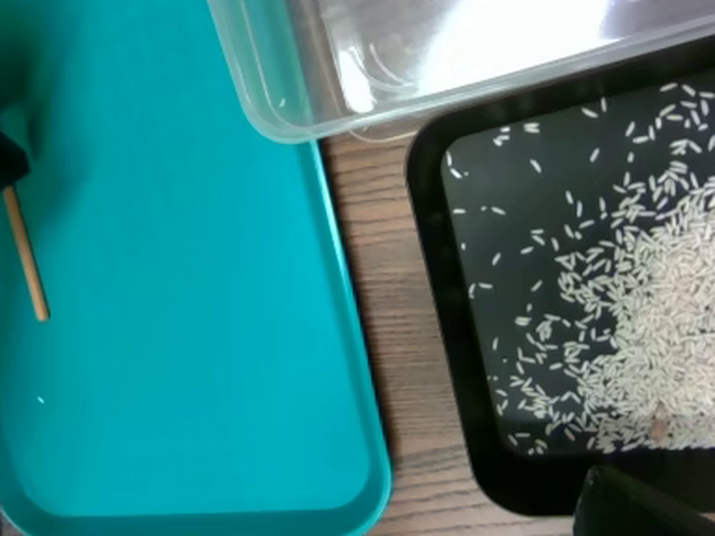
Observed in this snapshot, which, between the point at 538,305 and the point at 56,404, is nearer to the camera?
the point at 538,305

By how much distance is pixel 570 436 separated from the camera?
0.311 metres

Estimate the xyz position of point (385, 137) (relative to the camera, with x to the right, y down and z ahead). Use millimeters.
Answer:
(13, -66, 311)

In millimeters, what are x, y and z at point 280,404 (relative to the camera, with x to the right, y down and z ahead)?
(-45, 80, 351)

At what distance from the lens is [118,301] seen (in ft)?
1.207

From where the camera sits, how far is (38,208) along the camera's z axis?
0.371 m

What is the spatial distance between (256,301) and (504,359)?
137 mm

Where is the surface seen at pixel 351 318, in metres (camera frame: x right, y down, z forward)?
(-0.004, 0.027, 0.321)

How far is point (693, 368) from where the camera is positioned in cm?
29.1

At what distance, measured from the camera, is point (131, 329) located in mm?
369

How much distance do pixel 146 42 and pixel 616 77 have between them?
0.794 feet

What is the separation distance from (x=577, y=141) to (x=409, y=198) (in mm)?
80

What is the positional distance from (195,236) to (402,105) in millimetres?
139

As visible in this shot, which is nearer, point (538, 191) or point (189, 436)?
point (538, 191)

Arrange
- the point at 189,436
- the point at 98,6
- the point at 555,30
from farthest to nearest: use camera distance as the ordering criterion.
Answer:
the point at 189,436, the point at 98,6, the point at 555,30

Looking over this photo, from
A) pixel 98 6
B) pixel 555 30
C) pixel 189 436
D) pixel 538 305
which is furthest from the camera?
pixel 189 436

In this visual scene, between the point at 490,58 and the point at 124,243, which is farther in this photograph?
the point at 124,243

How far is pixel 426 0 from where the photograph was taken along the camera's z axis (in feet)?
0.958

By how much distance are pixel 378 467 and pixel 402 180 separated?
15.6 cm

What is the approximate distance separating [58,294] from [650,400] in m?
0.345

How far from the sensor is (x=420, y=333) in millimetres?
323

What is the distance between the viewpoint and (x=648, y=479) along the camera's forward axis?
0.297 meters

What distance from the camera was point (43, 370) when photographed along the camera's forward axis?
0.393m
